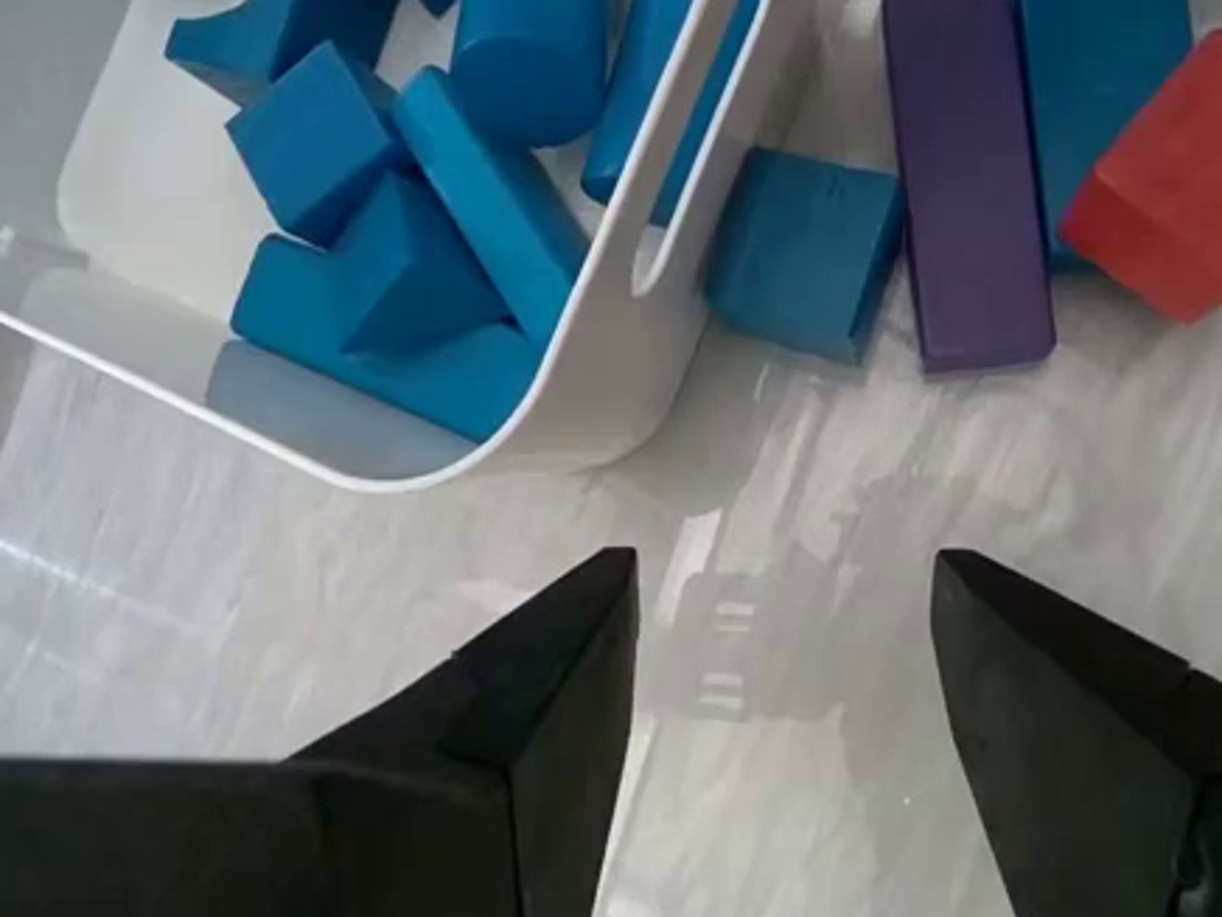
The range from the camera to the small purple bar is 17.7 centimeters.
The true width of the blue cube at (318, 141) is 3.5 centimeters.
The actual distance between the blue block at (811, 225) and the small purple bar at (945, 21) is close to 5.3 centimeters.
